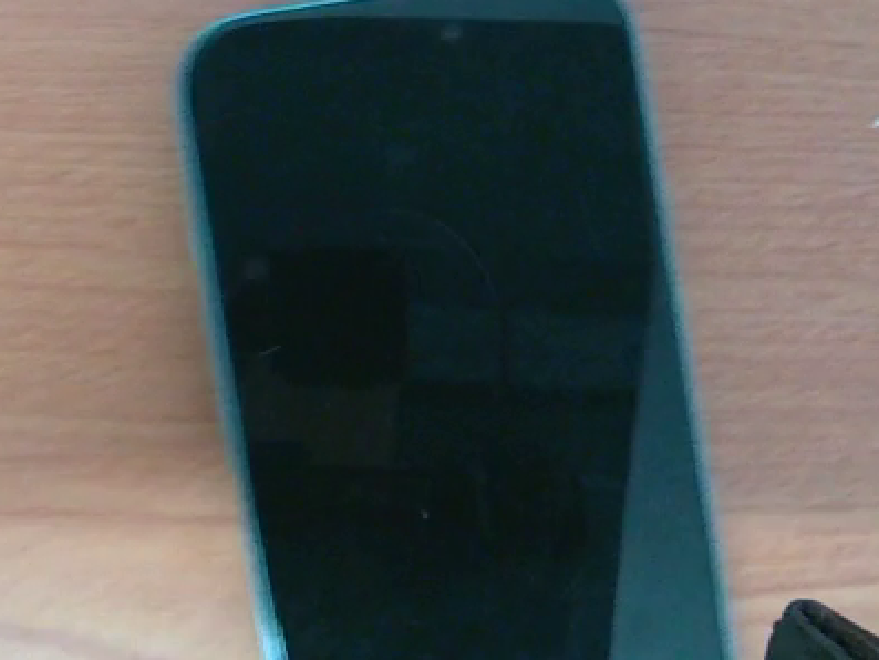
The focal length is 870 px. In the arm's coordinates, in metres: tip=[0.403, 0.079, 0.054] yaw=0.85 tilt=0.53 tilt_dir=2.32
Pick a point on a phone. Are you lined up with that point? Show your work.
Phone: pixel (435, 255)
Going straight down, the gripper lands at: (337, 546)
Offset right in the image ≈ 0.016 m
Offset up in the image ≈ 0.046 m
Image right, in the arm's axes = (cos(yaw), sin(yaw)) = (cos(0.85), sin(0.85)) = (0.660, 0.751)
Image up, in the arm's axes = (-sin(yaw), cos(yaw)) = (-0.751, 0.660)
Move = offset right * image right + offset up * image up = 0.016 * (0.660, 0.751) + 0.046 * (-0.751, 0.660) = (-0.024, 0.042) m
Target = tip + move = (0.403, 0.079) + (-0.024, 0.042) = (0.379, 0.121) m
Length of the move = sqrt((-0.024)^2 + 0.042^2) = 0.048 m
Lined up (within 0.02 m)? 0.048 >= 0.02, so no
